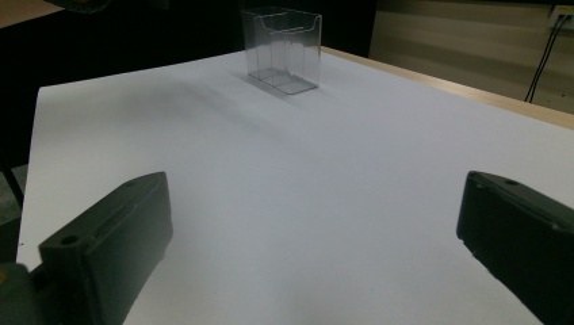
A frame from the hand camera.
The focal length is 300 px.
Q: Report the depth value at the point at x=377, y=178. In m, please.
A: ~0.264 m
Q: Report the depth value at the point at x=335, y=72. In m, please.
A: ~0.495 m
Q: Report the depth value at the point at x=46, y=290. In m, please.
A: ~0.052 m
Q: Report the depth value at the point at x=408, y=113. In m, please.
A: ~0.368 m
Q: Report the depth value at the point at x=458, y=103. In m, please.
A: ~0.388 m
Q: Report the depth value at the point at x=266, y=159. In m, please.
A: ~0.293 m
